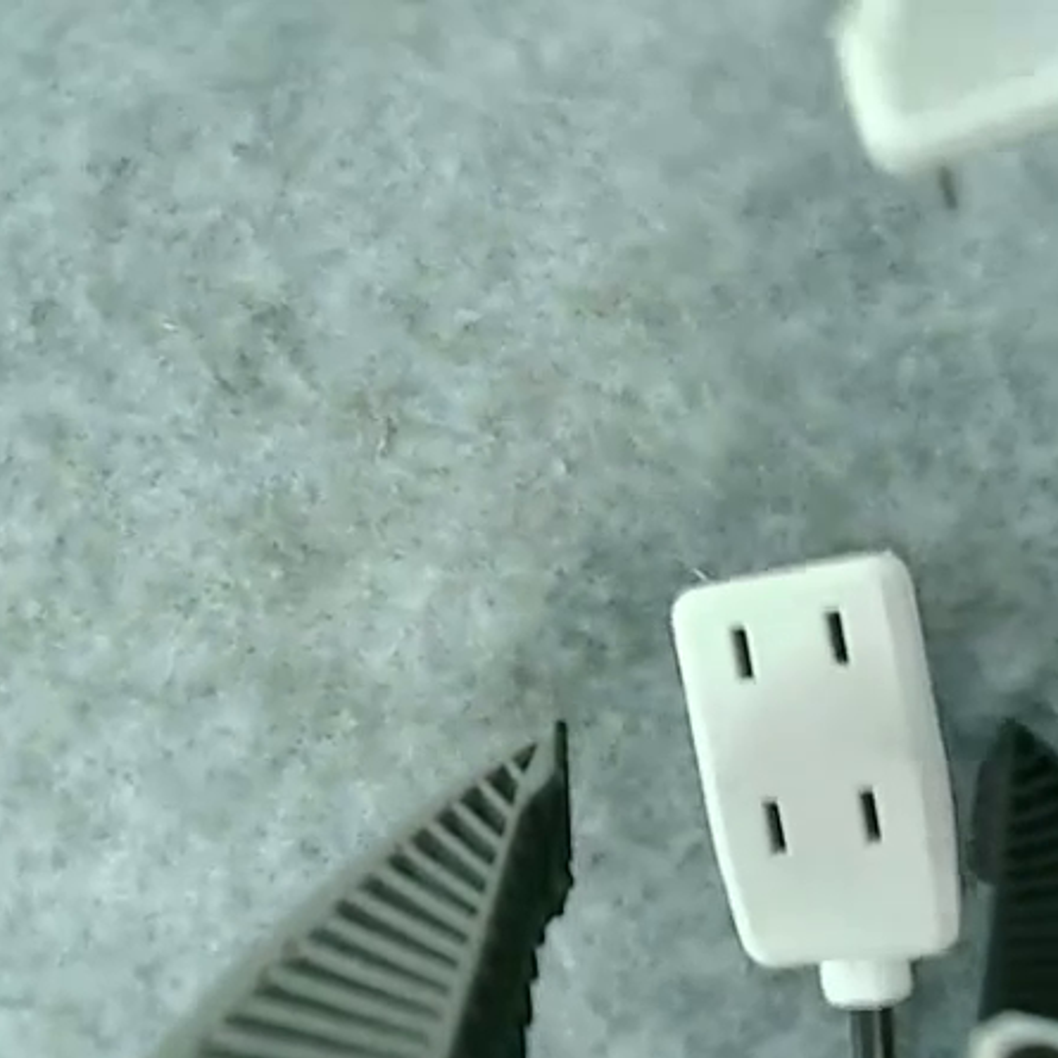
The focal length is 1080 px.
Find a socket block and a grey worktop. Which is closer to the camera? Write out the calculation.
Socket block: pixel (804, 714), depth ≈ 13.3 cm
Grey worktop: pixel (238, 357), depth ≈ 16.2 cm
Depths: 13.3 < 16.2
Closer to the camera: socket block
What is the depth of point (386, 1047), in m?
0.078
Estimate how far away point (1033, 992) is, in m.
0.079
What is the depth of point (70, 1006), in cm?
16.0
